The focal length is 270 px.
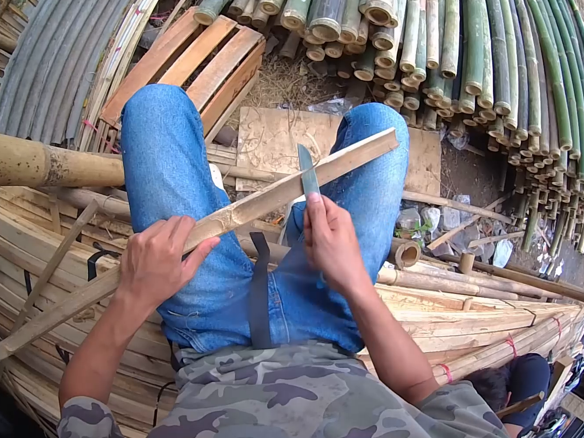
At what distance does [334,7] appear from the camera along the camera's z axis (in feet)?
1.956

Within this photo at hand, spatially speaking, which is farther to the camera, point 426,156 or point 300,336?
point 426,156

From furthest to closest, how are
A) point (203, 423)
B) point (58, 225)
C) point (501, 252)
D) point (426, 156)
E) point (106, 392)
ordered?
point (501, 252)
point (426, 156)
point (58, 225)
point (106, 392)
point (203, 423)

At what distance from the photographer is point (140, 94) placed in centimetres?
28.1

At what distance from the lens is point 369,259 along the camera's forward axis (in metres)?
0.378

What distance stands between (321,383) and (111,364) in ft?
0.854

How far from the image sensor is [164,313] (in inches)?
13.61

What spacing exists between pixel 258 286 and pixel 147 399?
21.82 inches

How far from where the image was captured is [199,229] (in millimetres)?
308

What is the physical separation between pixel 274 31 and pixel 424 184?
3.776ft

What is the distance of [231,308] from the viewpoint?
1.206 feet

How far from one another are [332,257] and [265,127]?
103.5cm

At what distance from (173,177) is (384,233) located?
0.299 meters

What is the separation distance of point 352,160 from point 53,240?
0.651 meters

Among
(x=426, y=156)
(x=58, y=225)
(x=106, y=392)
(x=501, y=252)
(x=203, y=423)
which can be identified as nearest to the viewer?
(x=203, y=423)

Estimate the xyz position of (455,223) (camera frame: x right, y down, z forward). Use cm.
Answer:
(98.4, 3.5, 141.7)

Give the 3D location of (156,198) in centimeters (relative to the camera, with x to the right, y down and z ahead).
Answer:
(-16.3, -2.4, 29.6)

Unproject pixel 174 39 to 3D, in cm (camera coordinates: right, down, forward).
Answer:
(-42.8, -64.6, 75.3)

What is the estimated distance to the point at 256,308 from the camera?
343mm

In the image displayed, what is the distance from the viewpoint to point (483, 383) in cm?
44.7

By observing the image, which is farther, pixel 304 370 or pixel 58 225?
pixel 58 225

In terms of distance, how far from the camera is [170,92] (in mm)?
290
